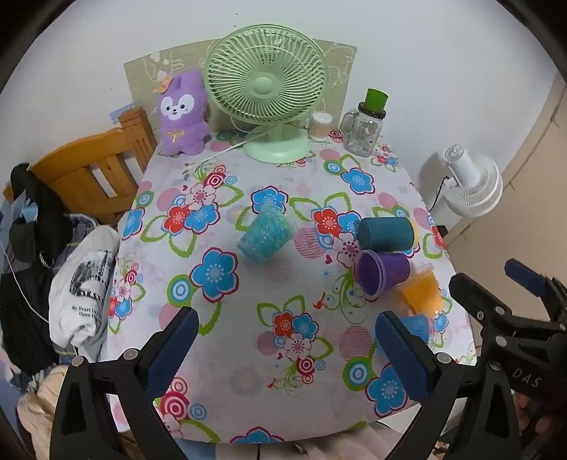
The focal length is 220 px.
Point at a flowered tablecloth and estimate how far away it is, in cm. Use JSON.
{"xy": [248, 318], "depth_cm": 31.7}
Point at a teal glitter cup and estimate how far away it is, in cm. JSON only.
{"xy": [267, 234], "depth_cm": 32.3}
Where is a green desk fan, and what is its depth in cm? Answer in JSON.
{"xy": [268, 92], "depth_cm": 29.6}
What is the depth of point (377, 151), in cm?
55.8
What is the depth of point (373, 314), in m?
0.33
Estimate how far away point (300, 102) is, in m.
0.32
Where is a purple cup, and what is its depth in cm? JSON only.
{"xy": [381, 273], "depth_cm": 28.9}
